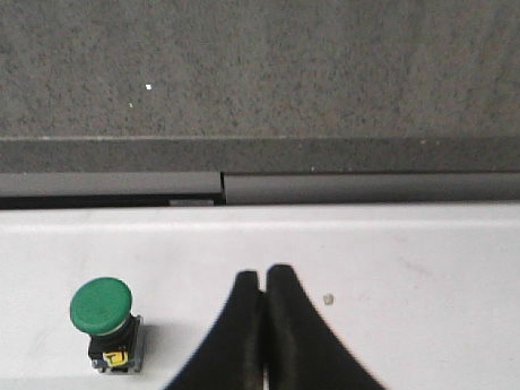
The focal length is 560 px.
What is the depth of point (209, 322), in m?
0.425
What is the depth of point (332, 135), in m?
0.426
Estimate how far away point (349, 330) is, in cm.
42.2
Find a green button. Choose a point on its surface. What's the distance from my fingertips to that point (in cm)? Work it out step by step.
Where the fingertips would meet: pixel (274, 311), depth: about 11.7 cm
Green button: pixel (101, 302), depth: about 35.2 cm
Forward = object depth - fingertip depth = 35.2 - 11.7 = 23.5 cm
Right of the fingertips: about -10.3 cm
Down from the fingertips: about 5.8 cm
Straight-line distance = sqrt(forward^2 + right^2 + down^2) = sqrt(23.5^2 + (-10.3)^2 + 5.8^2) = 26.3 cm
